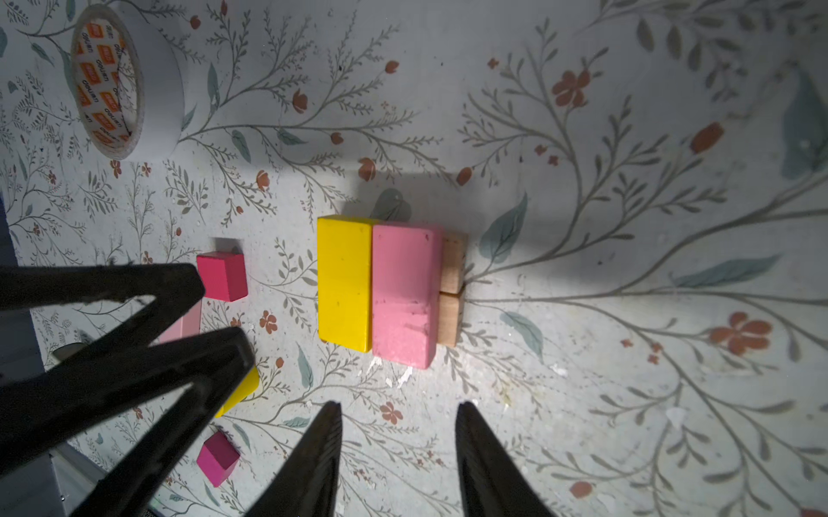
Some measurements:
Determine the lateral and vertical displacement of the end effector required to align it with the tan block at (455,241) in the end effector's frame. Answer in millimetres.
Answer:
To center the tan block at (455,241) on the tool axis, the gripper moves 26 mm to the right and 33 mm up.
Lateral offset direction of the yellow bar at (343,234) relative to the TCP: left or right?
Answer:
It's left for the yellow bar at (343,234).
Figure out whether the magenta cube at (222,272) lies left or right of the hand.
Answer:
Left, I think.
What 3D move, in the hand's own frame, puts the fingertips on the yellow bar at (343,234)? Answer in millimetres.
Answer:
Move the gripper 25 mm to the left, 34 mm up and 63 mm forward.
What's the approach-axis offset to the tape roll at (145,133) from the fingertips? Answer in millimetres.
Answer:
147 mm or so.
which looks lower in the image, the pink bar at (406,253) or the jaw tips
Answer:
The jaw tips are lower in the image.
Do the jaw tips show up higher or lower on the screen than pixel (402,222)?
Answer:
In the picture, the jaw tips appear lower than pixel (402,222).
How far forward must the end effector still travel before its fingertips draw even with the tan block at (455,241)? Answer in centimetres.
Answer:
5.6 cm or so.
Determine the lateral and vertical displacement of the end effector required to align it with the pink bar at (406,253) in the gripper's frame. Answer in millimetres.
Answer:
In the gripper frame, pointing the fingers straight at the pink bar at (406,253) calls for a shift of 4 mm to the right and 31 mm up.
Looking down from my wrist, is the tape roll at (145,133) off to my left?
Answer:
yes
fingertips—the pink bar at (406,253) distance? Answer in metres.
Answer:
Looks like 0.058 m.
